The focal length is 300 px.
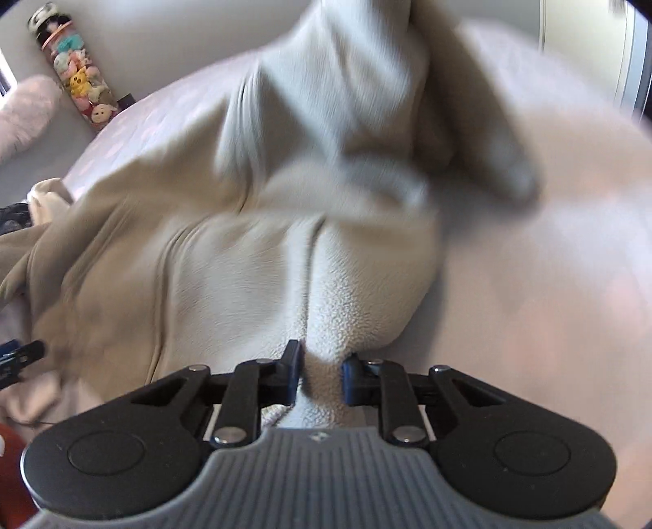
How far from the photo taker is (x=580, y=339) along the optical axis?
214mm

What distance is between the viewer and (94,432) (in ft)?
0.159

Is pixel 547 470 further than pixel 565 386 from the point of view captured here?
No

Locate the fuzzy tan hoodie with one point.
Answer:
(252, 260)

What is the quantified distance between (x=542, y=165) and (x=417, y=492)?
0.480 metres

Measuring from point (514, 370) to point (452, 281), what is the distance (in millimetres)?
105

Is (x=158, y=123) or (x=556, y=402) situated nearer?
(x=556, y=402)

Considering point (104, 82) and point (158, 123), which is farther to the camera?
point (104, 82)

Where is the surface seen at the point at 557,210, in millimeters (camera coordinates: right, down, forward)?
(302, -81, 300)

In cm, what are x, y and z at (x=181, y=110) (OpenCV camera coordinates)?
(-39.8, -46.9, 72.0)

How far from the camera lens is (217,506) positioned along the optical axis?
3.9 cm

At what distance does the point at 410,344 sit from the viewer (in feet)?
0.820

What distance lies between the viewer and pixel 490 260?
28.2 cm

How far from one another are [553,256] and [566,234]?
0.161ft

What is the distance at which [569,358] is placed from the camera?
0.208 m

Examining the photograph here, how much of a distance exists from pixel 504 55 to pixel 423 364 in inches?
38.43

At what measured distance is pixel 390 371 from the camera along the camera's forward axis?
0.095 meters

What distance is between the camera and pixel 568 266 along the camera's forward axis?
0.847ft
